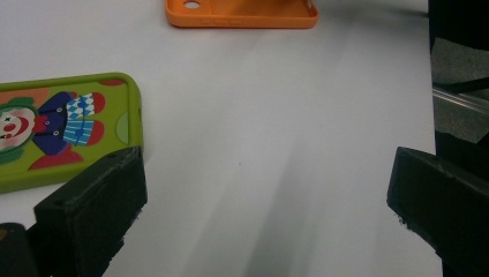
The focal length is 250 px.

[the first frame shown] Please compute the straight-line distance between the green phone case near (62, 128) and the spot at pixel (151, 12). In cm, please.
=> 15.1 cm
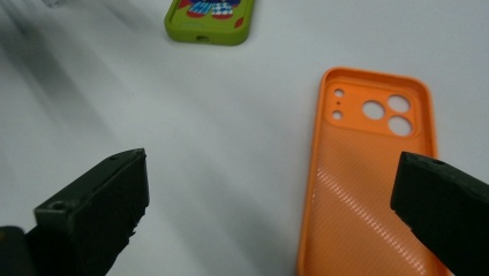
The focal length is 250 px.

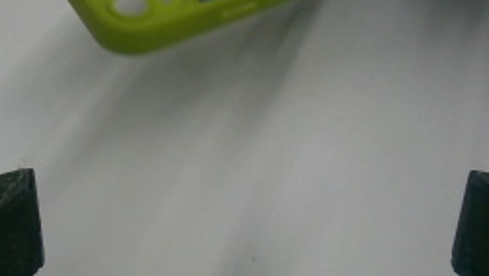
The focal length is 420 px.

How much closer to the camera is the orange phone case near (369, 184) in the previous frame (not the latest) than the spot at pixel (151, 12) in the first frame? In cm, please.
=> 8.8 cm
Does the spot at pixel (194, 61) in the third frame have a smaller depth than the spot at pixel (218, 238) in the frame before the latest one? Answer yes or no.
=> No
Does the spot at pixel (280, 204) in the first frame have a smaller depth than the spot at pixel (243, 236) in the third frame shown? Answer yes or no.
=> Yes
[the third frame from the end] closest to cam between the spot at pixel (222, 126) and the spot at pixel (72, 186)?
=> The spot at pixel (72, 186)
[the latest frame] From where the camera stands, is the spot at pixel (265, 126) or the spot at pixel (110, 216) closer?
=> The spot at pixel (110, 216)
